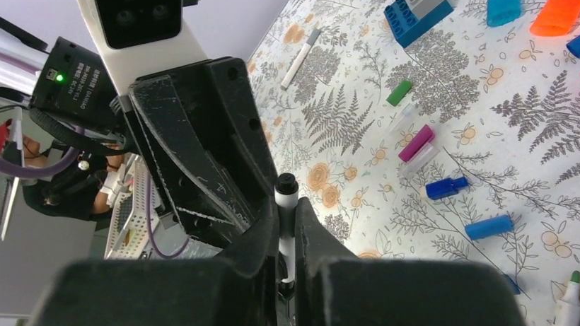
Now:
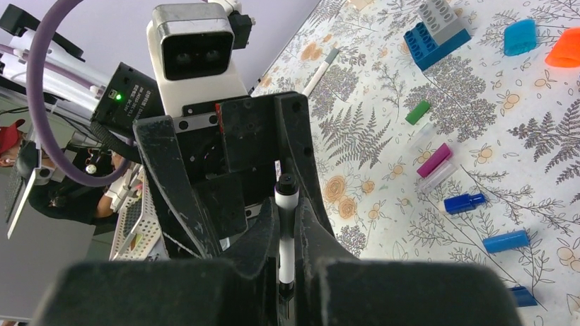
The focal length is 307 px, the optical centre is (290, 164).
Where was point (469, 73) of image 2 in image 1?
[451, 48]
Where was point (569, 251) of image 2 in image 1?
[554, 235]
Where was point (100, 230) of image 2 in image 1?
[102, 226]
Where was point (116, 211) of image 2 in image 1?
[112, 207]
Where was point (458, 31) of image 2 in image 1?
[439, 2]
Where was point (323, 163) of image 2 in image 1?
[306, 150]
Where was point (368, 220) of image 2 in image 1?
[351, 208]
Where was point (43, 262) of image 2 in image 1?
[46, 260]
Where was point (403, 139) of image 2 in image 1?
[385, 122]
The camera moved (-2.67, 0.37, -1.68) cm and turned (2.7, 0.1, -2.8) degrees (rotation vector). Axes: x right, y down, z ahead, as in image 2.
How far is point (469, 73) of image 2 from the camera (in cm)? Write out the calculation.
Match in image 1: (451, 48)
Lens distortion: small
With the camera's turn undone = (451, 48) rotated by (-2.7, -0.1, 2.8) degrees = (453, 72)
Disparity in x = 453 - 469 = -16 px
Pixels from centre = 453 - 290 = 163 px
Depth = (focal length * move right - pixels from centre * move ahead) / disparity = (307 * (-2.67) - 163 * (-1.68)) / (-16) = (-819.69 - (-273.84)) / (-16) = -545.85 / (-16) = 34.1 cm
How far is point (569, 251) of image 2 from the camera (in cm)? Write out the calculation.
Match in image 1: (554, 235)
Lens distortion: small
With the camera's turn undone = (554, 235) rotated by (-2.7, -0.1, 2.8) degrees = (552, 263)
Disparity in x = 552 - 569 = -17 px
Pixels from centre = 552 - 290 = 262 px
Depth = (focal length * move right - pixels from centre * move ahead) / disparity = (307 * (-2.67) - 262 * (-1.68)) / (-17) = (-819.69 - (-440.16)) / (-17) = -379.53 / (-17) = 22.3 cm
